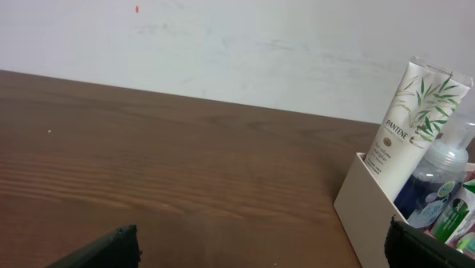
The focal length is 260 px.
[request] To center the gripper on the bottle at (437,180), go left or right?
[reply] Pretty sure it's right.
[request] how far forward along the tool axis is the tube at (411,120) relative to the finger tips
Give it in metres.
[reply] Still 0.169 metres.
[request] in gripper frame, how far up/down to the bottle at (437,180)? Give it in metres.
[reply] It's 0.093 metres down.
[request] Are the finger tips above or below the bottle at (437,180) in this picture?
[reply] In the picture, the finger tips are below the bottle at (437,180).
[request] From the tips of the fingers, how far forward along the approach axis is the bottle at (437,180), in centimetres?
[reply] Roughly 17.5 centimetres ahead of the tips.
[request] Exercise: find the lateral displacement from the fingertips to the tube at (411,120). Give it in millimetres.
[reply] Looks like 152 millimetres right.
